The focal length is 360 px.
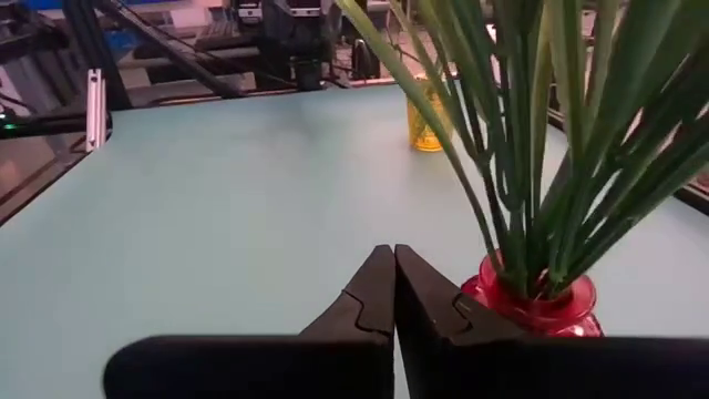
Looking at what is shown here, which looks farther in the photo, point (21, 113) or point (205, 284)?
point (21, 113)

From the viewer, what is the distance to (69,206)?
43.9cm

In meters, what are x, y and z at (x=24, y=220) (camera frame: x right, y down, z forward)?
(-0.394, 0.022, 0.419)

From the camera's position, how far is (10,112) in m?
0.686

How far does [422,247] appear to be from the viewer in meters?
0.349

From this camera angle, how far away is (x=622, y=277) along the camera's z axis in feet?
0.991

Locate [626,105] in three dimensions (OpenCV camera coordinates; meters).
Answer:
(0.061, -0.022, 0.080)

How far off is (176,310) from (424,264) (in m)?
0.272

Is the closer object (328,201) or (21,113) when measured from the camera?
(328,201)

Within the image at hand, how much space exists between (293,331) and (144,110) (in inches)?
24.78

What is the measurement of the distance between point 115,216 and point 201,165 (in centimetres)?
13.7

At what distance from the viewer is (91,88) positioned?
0.618m

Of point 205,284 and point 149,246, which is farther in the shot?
point 149,246

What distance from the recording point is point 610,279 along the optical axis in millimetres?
300

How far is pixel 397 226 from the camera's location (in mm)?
381

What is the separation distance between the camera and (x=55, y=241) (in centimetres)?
38.2

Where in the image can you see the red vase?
(532,305)

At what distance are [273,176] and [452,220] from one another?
24.5 cm
